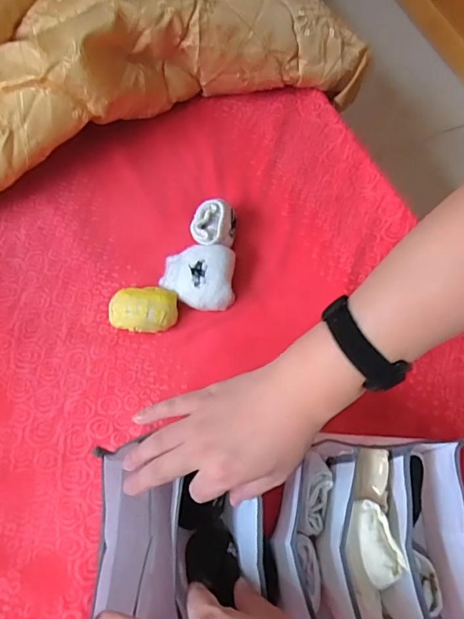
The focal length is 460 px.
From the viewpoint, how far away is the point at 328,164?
67.6 cm

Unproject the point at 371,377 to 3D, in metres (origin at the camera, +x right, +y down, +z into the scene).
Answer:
(0.101, 0.049, 0.335)

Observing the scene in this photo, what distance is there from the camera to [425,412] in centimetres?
54.4

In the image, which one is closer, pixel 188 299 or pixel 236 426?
pixel 236 426

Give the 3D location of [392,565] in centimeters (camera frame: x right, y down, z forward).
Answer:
(13.7, 21.9, 39.8)

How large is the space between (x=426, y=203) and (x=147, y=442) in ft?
4.382

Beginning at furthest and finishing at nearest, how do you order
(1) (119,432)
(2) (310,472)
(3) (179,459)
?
1. (1) (119,432)
2. (2) (310,472)
3. (3) (179,459)

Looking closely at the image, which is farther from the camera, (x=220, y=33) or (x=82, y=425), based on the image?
(x=220, y=33)

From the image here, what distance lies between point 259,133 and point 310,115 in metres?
0.085

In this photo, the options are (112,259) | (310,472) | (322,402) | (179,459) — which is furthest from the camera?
(112,259)

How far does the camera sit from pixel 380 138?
1.394 metres

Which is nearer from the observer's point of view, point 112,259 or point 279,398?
point 279,398

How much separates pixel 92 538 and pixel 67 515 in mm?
37

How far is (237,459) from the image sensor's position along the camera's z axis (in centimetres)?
35.4

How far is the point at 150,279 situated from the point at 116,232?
0.085 metres

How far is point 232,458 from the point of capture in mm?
355

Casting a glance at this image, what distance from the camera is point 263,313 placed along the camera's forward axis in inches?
22.97

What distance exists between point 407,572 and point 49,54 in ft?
2.112

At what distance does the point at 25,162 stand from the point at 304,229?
366 mm

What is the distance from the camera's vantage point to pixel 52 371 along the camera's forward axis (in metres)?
0.543

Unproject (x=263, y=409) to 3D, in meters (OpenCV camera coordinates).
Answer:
(0.024, 0.076, 0.353)

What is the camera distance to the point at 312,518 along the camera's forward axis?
46.1 cm

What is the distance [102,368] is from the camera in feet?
1.791
